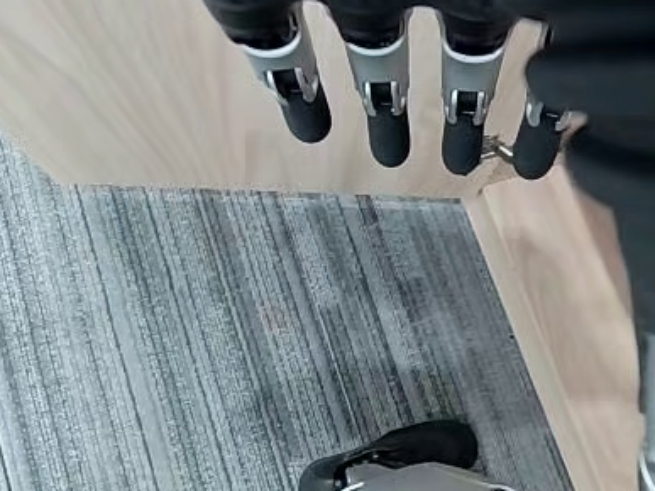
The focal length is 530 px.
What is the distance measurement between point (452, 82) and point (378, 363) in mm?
442

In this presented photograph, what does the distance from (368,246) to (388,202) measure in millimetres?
58

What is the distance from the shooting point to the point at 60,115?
436 millimetres

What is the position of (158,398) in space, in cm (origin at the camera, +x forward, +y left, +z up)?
(54.1, 16.1, -15.0)

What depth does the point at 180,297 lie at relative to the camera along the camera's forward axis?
1.871 feet

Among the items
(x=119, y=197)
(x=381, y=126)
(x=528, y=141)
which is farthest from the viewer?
(x=119, y=197)

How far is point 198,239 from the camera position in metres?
0.588

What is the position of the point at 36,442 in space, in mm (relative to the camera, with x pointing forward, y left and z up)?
(530, 263, -183)

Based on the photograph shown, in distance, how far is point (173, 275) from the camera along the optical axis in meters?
0.577

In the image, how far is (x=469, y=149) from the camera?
0.558 feet

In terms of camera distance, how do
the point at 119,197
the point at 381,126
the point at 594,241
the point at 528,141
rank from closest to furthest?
the point at 528,141 < the point at 381,126 < the point at 594,241 < the point at 119,197

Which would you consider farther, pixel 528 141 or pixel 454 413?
pixel 454 413

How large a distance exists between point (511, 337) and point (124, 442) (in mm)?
404

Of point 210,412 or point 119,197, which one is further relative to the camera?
point 119,197

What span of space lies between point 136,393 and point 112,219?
0.179 metres

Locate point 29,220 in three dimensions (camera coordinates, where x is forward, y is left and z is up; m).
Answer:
(0.591, 0.287, 0.021)

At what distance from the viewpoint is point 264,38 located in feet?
0.405

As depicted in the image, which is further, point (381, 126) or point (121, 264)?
point (121, 264)

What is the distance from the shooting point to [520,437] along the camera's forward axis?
0.531 metres

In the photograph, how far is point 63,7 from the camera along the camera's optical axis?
0.330m

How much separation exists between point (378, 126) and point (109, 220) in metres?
0.476

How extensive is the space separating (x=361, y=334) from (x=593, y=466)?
0.269 m

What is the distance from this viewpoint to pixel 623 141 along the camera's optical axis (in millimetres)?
59
